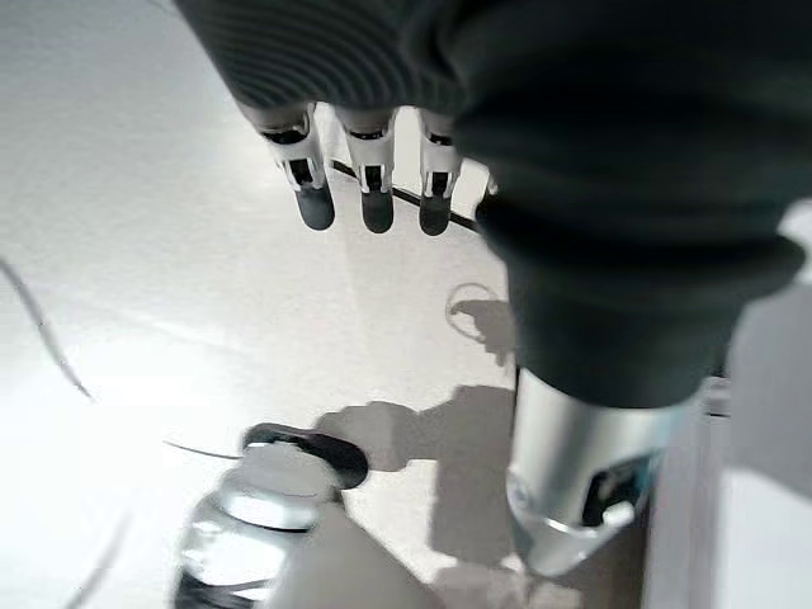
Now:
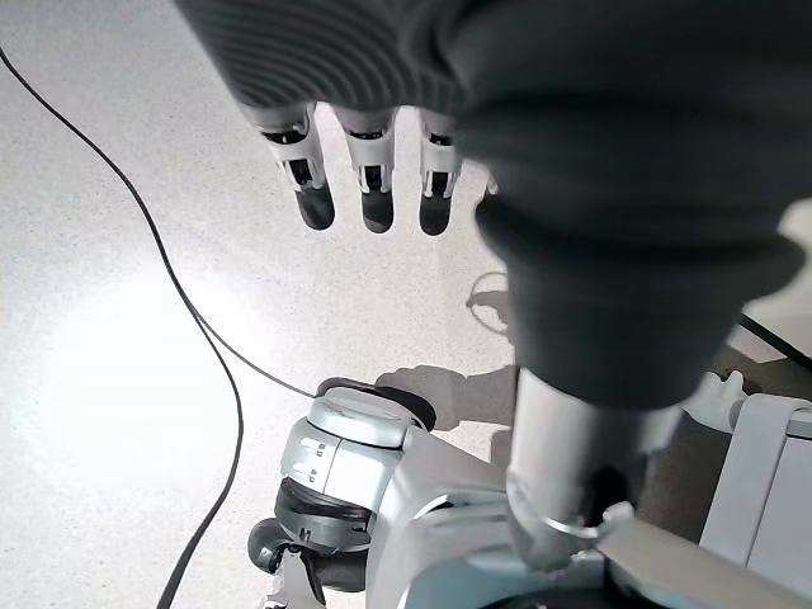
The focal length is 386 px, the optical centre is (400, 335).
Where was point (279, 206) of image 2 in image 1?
[174, 263]
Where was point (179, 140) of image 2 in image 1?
[53, 209]
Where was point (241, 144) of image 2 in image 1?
[124, 205]
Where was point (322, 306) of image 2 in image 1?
[235, 360]
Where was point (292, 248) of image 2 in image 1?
[194, 304]
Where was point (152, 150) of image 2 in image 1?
[23, 223]
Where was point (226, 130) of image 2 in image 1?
[106, 192]
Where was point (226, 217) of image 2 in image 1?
[115, 282]
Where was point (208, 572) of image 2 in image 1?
out of view
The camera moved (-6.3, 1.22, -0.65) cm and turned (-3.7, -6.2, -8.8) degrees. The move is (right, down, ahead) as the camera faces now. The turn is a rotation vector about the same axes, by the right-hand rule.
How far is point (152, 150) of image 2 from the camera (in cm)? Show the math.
In image 1: (23, 223)
Lens distortion: small
Without the rotation = (23, 223) rotated by (3.7, 6.2, 8.8) degrees = (110, 157)
Disparity in x = 110 - 152 = -42 px
Pixels from centre = 110 - 400 = -290 px
Depth = (focal length * move right - pixels from centre * move ahead) / disparity = (386 * (-6.3) - (-290) * (-0.65)) / (-42) = (-2431.8 - 188.5) / (-42) = -2620.3 / (-42) = 62.4 cm
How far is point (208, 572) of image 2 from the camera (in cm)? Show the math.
In image 1: out of view, so can't triangulate
Depth: about 58.6 cm
